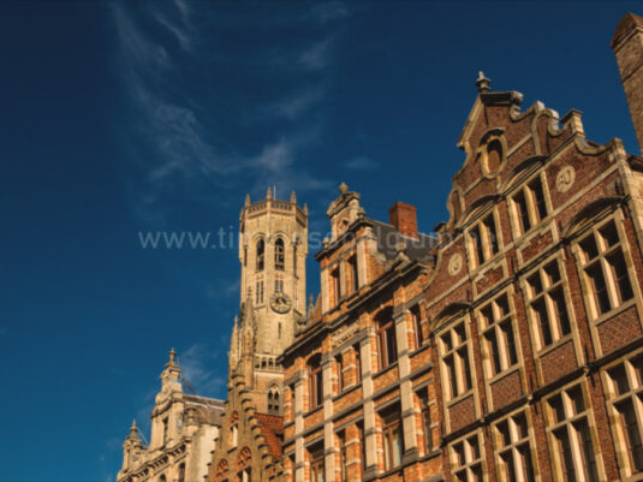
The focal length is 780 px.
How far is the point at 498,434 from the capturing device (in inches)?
800

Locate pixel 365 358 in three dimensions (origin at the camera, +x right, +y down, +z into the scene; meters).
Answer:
(1.51, 4.00, 26.56)

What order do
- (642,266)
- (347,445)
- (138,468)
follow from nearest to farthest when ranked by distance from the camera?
(642,266), (347,445), (138,468)

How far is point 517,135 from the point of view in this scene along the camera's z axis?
73.6ft

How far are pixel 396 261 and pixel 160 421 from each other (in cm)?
2755

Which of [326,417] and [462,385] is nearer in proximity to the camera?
[462,385]

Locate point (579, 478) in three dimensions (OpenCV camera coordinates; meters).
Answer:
(5.79, 5.34, 17.55)

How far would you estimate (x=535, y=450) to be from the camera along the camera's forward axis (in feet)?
62.1

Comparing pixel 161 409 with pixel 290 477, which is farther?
pixel 161 409

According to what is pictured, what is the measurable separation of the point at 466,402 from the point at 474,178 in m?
6.79

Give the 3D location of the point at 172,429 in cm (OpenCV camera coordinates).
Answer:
(-882, 1117, 4636)

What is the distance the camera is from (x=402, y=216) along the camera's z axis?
32117 mm

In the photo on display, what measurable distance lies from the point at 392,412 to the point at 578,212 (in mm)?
9372

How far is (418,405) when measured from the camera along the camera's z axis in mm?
23853

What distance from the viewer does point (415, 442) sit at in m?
23.2

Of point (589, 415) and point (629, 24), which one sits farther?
point (629, 24)

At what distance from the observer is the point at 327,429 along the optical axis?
2737 centimetres

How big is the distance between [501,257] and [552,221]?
208 centimetres

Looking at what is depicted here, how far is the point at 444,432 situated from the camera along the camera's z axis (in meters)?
22.2

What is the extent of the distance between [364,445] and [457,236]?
7507 mm

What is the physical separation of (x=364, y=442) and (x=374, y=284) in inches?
212

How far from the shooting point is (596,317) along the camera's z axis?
18.1 metres

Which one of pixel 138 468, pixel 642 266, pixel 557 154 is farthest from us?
pixel 138 468
